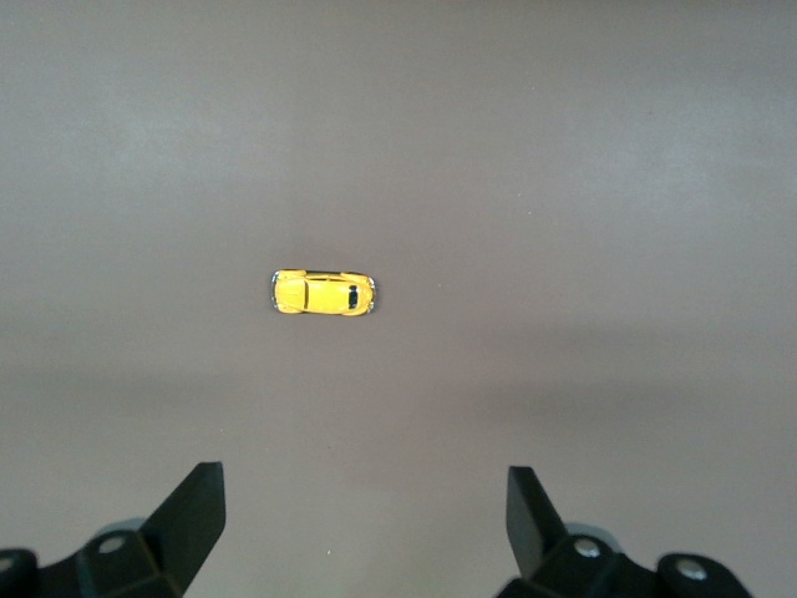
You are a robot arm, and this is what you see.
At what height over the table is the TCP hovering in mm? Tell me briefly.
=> The tool tip's height over the table is 386 mm.
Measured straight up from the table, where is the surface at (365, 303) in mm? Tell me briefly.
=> The surface at (365, 303) is 20 mm above the table.
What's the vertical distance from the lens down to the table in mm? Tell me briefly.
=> The lens's height over the table is 538 mm.
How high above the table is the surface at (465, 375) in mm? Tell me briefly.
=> Relative to the table, the height of the surface at (465, 375) is 0 mm.
